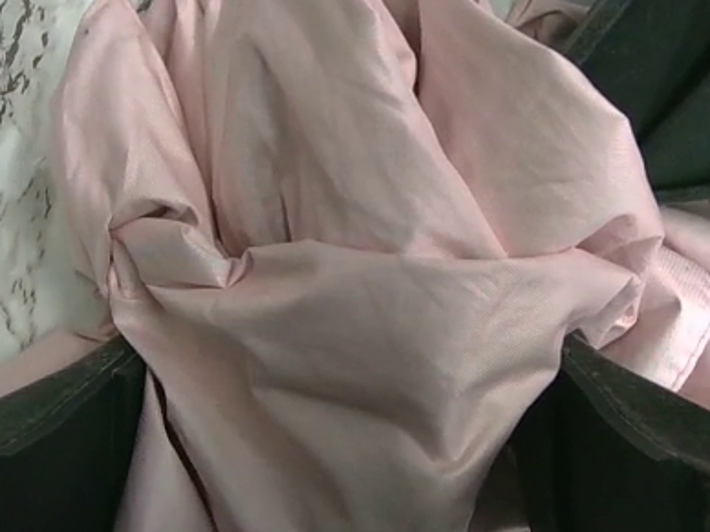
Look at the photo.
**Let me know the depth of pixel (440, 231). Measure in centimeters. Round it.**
Roughly 10 centimeters.

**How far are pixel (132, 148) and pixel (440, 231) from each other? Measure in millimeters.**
It comes to 49 millimeters.

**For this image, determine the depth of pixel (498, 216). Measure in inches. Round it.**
Somewhere near 4 inches.

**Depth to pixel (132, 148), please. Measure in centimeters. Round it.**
Pixel (132, 148) sits about 11 centimeters away.

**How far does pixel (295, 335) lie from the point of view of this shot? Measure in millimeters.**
Depth: 104 millimeters.

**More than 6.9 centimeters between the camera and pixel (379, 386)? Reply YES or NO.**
YES

